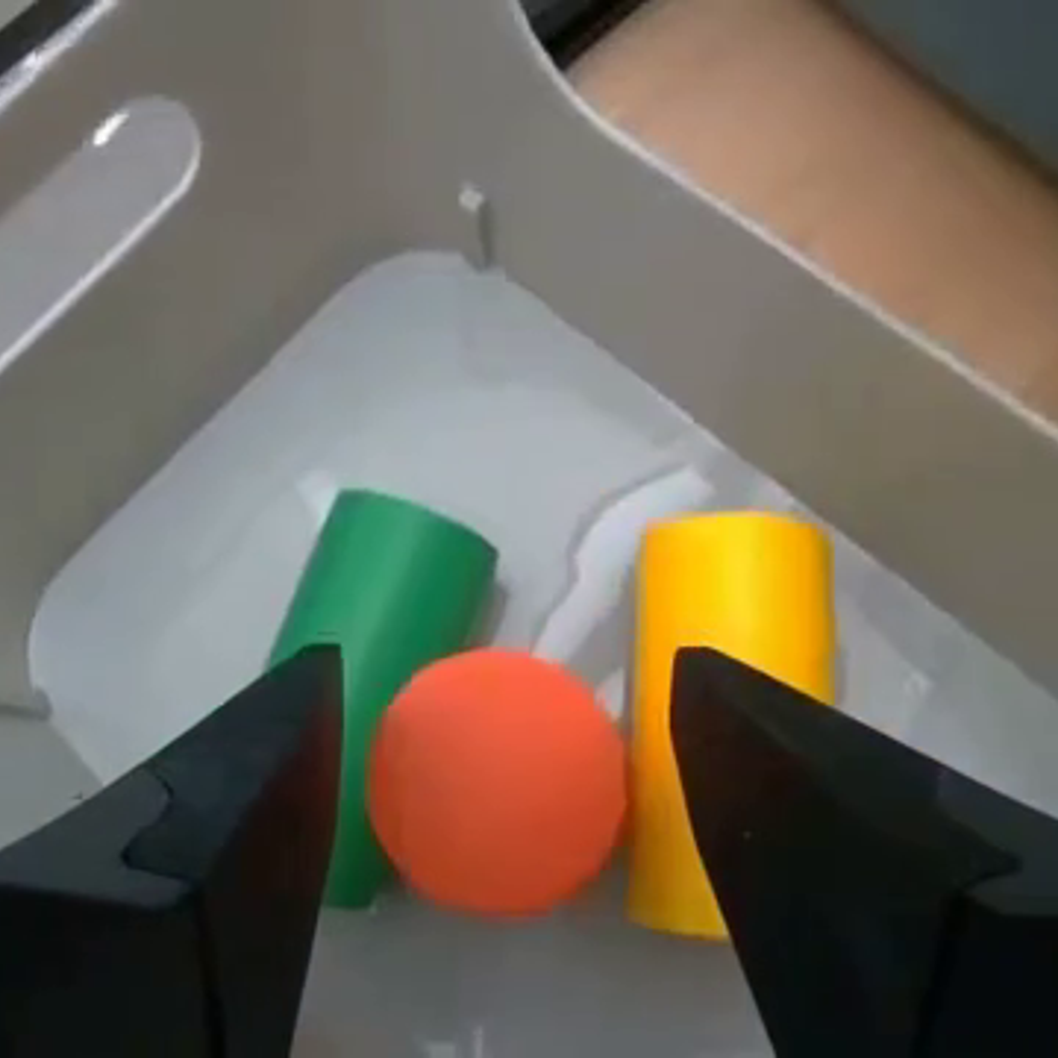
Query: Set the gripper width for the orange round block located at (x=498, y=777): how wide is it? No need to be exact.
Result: approximately 3 cm
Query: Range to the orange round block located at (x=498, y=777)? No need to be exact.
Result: approximately 10 cm
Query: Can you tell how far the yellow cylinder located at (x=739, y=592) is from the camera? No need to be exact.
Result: approximately 13 cm
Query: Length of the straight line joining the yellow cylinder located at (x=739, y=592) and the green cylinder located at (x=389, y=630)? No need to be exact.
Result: approximately 5 cm
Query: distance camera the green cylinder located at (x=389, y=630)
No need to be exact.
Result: approximately 14 cm
